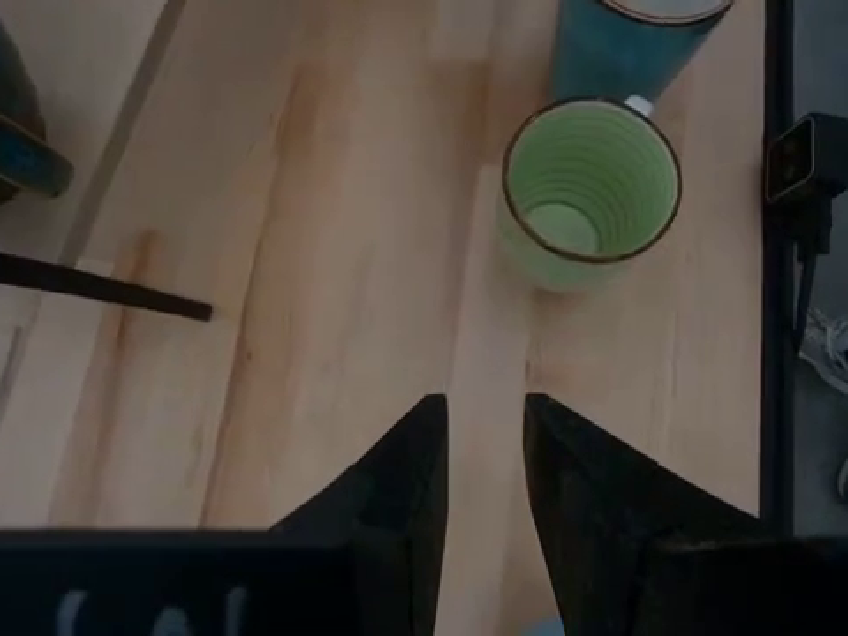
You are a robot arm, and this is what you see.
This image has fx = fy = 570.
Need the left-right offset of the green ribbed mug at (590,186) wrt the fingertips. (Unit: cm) right 7.9
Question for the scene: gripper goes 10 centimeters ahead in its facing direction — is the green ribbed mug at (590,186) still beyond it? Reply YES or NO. YES
